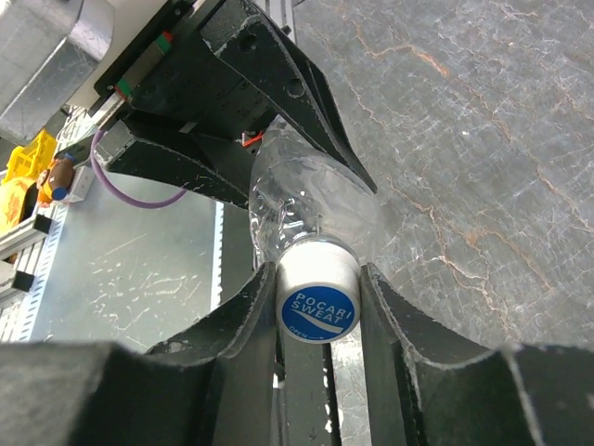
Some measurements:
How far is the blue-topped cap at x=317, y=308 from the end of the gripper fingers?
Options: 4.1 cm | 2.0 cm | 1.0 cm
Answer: 2.0 cm
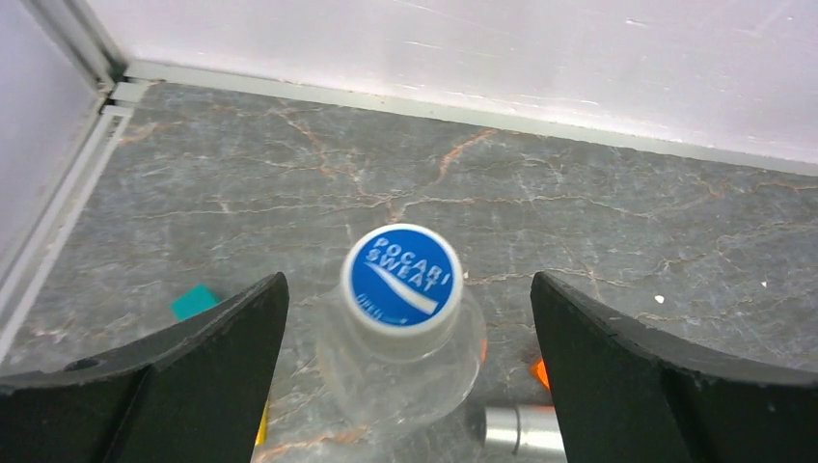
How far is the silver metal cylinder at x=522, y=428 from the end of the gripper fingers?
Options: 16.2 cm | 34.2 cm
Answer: 16.2 cm
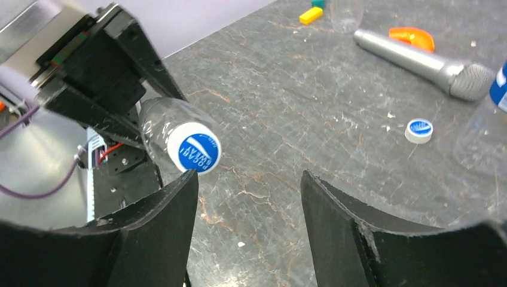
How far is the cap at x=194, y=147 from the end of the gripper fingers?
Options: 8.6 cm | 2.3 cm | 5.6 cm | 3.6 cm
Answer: 3.6 cm
